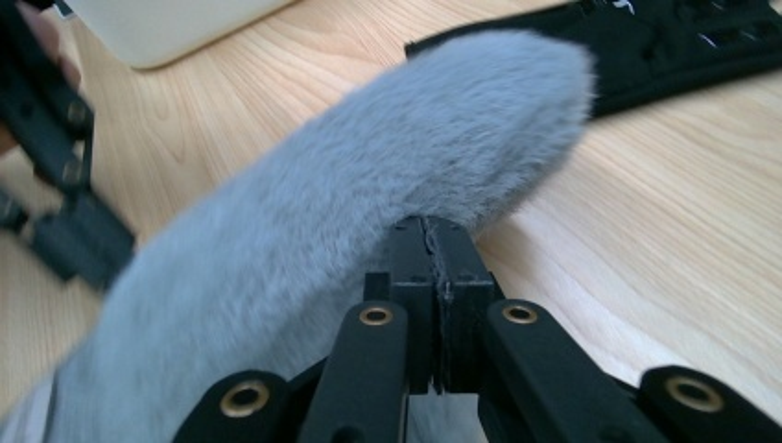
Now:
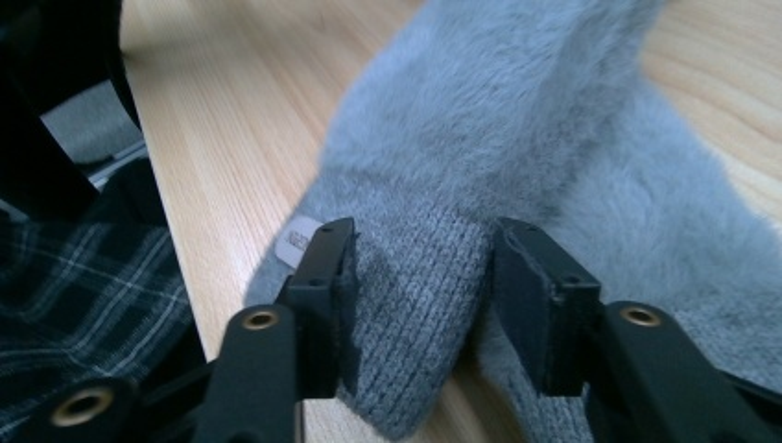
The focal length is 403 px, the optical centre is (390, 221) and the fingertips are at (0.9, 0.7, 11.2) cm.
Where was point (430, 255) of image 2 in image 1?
out of view
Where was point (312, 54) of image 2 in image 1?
[164, 191]
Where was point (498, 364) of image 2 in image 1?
out of view
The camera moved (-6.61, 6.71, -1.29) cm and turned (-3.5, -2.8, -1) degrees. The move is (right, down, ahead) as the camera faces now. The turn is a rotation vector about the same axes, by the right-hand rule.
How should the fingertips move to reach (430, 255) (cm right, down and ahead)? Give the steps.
Match in image 1: out of view, so can't triangulate
Depth by eye ≈ 10.2 cm
Right of the camera = (x - centre x) × depth / focal length = (430 - 390) × 10.2 / 403 = 1.0 cm
Down from the camera = (y - centre y) × depth / focal length = (255 - 221) × 10.2 / 403 = 0.9 cm
From the fingertips = (right, down, depth) - fingertips = (1.0, 0.9, 10.2) - (0.9, 0.7, 11.2) = (0.1, 0.2, -1.0) cm
Is that point where the fingertips would close? yes
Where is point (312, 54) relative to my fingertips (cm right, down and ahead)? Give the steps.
Match in image 1: (164, 191)
Lens distortion: small
Corrected for the turn = (164, 191) rotated by (3.5, 2.8, 1) degrees = (189, 163)
Shift in x = 189 - 312 = -123 px
Pixels from centre = 189 - 390 = -201 px
Depth = (focal length × move right - pixels from centre × move ahead) / shift = (403 × (-6.61) - (-201) × (-1.29)) / (-123) = (-2663.83 - 259.29) / (-123) = -2923.12 / (-123) = 23.8 cm
Right of the camera = (x - centre x) × depth / focal length = (312 - 390) × 23.8 / 403 = -4.6 cm
Down from the camera = (y - centre y) × depth / focal length = (54 - 221) × 23.8 / 403 = -9.9 cm
From the fingertips = (right, down, depth) - fingertips = (-4.6, -9.9, 23.8) - (0.9, 0.7, 11.2) = (-5.5, -10.6, 12.6) cm
Is that point where the fingertips would close? no
